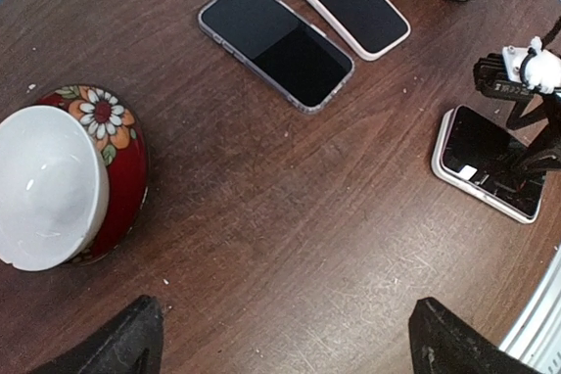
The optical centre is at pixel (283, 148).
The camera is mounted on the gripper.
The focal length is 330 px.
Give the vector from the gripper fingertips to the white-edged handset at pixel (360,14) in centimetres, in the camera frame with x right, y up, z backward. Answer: (7.8, 19.3, -22.3)
